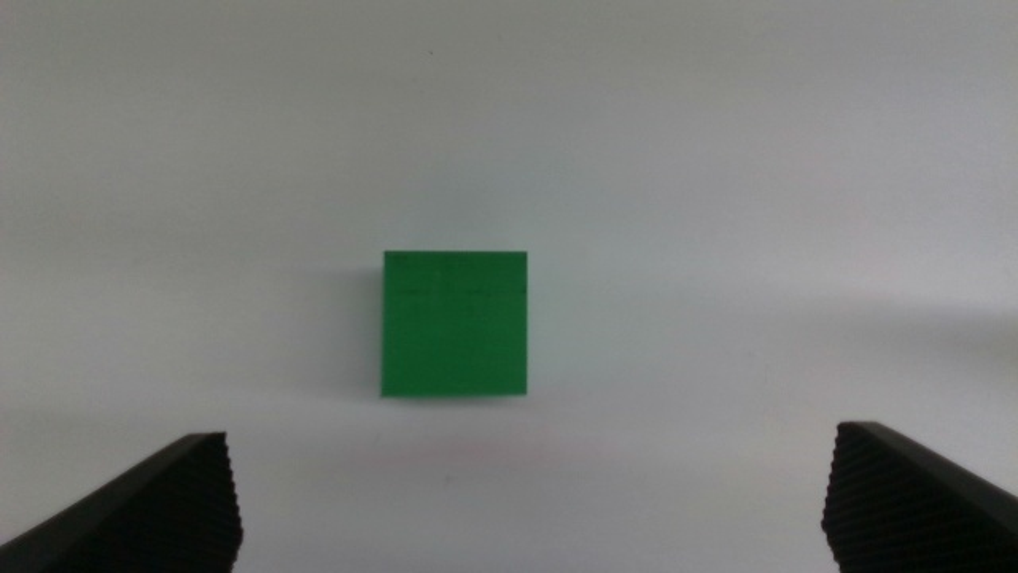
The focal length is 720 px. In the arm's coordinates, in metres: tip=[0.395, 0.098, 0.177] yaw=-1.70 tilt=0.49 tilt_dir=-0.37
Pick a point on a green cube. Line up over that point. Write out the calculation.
Green cube: pixel (454, 347)
Going straight down, the gripper lands at: (472, 422)
Gap right in the image ~ -0.009 m
Gap up in the image ~ 0.027 m
Image right, in the arm's axes = (cos(yaw), sin(yaw)) = (cos(-1.70), sin(-1.70)) = (-0.129, -0.992)
Image up, in the arm's axes = (-sin(yaw), cos(yaw)) = (0.992, -0.129)
Move = gap right * image right + gap up * image up = -0.009 * (-0.129, -0.992) + 0.027 * (0.992, -0.129) = (0.028, 0.005) m
New position = tip + move = (0.395, 0.098) + (0.028, 0.005) = (0.423, 0.103) m
Distance to move = sqrt(0.028**2 + 0.005**2) = 0.028 m
Lined up before the move (within 0.02 m)? 0.028 >= 0.02, so no
